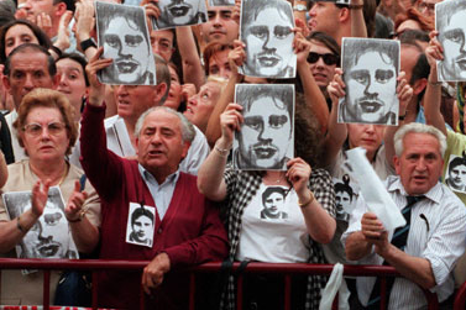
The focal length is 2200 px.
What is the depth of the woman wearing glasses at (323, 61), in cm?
1272.5
